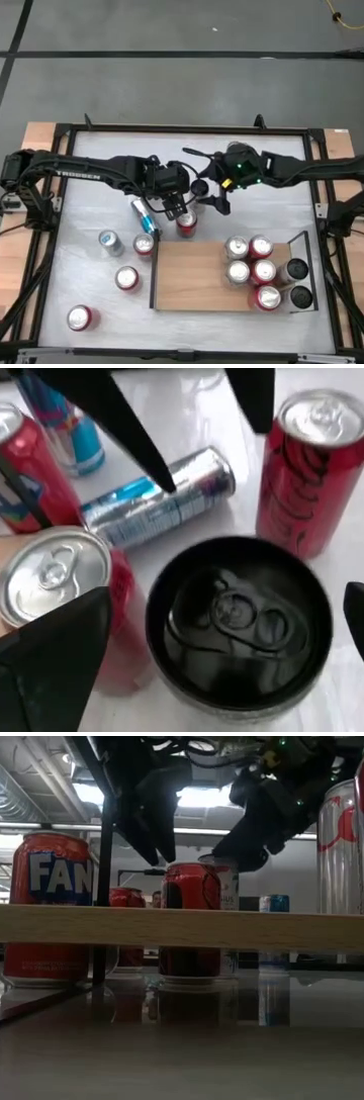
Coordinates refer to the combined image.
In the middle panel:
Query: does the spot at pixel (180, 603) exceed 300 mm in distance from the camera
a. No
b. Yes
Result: a
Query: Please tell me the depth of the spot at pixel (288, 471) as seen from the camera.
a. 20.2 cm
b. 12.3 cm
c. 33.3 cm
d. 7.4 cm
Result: a
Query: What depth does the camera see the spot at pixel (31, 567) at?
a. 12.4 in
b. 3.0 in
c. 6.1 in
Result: c
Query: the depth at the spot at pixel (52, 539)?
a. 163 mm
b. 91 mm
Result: a
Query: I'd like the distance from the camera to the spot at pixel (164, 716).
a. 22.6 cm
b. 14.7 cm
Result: a
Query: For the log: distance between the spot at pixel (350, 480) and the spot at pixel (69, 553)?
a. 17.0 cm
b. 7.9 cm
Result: a
